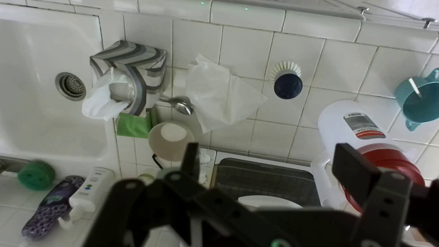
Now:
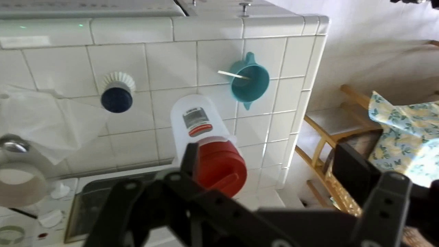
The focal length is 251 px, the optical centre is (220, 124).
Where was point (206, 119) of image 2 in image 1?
[375, 126]
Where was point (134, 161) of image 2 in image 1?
[265, 151]
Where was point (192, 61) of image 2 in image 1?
[364, 66]
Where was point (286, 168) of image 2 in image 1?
hidden
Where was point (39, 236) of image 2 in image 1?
hidden
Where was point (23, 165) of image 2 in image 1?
[181, 125]
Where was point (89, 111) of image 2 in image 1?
[250, 92]
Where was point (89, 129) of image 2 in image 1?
[243, 109]
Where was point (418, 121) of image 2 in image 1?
out of view
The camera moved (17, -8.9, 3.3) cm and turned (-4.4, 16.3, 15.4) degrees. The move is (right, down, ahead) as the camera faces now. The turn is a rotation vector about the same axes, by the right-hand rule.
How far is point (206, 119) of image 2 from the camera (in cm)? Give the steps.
Match in image 1: (375, 126)
Lens distortion: small
With the camera's turn undone = (375, 126) rotated by (4.4, -16.3, -15.4) degrees = (284, 80)
Shift in x = 284 - 206 = 78 px
Pixels from centre = 284 - 220 = 64 px
Depth = (focal length * move right - pixels from centre * move ahead) / shift = (251 * 17 - 64 * 3.3) / 78 = (4267 - 211.2) / 78 = 4055.8 / 78 = 52.0 cm
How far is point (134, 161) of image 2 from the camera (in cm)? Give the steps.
Match in image 1: (265, 151)
Lens distortion: small
With the camera's turn undone = (265, 151) rotated by (4.4, -16.3, -15.4) degrees = (197, 128)
Shift in x = 197 - 134 = 63 px
Pixels from centre = 197 - 220 = -23 px
Depth = (focal length * move right - pixels from centre * move ahead) / shift = (251 * 17 - (-23) * 3.3) / 63 = (4267 - (-75.9)) / 63 = 4342.9 / 63 = 68.9 cm
